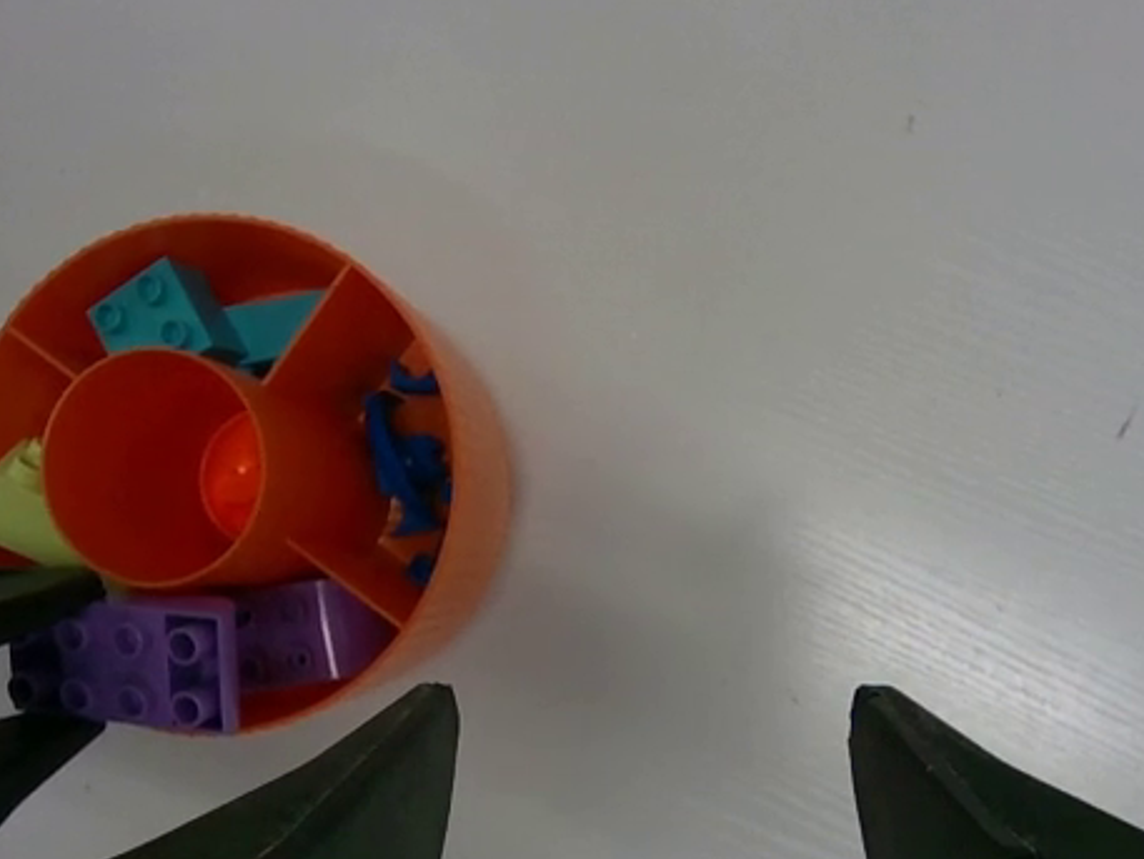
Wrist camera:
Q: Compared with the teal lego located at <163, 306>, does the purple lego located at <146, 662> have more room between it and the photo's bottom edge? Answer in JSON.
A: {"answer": "no"}
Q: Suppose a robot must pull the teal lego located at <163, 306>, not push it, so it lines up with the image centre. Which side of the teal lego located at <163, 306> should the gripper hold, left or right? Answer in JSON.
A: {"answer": "right"}
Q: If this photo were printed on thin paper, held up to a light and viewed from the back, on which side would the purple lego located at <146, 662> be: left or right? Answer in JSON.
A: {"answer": "right"}
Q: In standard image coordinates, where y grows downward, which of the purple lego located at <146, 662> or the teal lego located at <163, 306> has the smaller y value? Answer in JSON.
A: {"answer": "the teal lego"}
